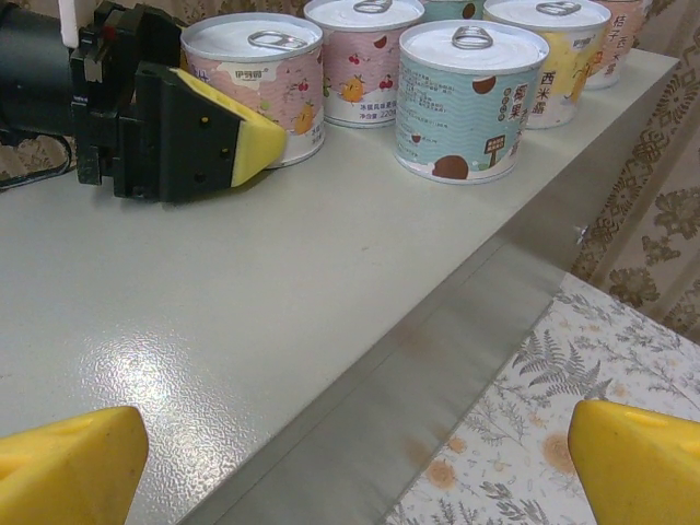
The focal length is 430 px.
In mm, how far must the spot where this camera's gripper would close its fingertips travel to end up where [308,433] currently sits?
71

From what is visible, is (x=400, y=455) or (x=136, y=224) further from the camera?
(x=400, y=455)

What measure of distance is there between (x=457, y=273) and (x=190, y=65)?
168 mm

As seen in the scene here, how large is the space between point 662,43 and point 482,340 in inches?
16.16

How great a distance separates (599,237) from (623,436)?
2.091 feet

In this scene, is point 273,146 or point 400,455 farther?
point 400,455

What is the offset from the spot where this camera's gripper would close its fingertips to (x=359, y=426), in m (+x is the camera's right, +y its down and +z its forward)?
(0.002, 0.041, 0.105)

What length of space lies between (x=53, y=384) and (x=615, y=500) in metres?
0.168

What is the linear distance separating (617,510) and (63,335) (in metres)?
0.182

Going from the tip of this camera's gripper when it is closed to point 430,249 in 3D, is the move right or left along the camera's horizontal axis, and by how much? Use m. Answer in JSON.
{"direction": "right", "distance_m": 0.034}

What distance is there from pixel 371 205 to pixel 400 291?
6.1cm

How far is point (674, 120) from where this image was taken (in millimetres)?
492

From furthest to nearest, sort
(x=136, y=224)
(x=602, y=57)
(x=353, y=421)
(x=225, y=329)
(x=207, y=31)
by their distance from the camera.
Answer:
(x=602, y=57), (x=207, y=31), (x=136, y=224), (x=353, y=421), (x=225, y=329)

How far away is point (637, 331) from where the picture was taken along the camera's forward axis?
0.591 m

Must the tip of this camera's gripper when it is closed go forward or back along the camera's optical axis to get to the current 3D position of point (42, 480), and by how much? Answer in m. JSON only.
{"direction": "back", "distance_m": 0.029}

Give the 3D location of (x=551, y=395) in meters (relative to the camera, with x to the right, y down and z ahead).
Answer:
(0.245, 0.164, 0.523)

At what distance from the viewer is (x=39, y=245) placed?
198 mm

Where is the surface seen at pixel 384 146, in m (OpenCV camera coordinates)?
(0.019, -0.072, 0.267)

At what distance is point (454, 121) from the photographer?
8.34 inches

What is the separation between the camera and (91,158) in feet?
0.655

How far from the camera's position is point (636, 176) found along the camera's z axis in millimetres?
551

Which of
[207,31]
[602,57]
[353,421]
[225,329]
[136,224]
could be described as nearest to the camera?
[225,329]

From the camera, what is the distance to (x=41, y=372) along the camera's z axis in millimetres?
150

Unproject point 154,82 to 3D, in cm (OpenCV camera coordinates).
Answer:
(-8.5, -7.7, 18.1)

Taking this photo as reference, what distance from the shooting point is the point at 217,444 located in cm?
13.3

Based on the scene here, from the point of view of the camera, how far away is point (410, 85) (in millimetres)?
217

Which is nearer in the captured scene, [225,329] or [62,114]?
[225,329]
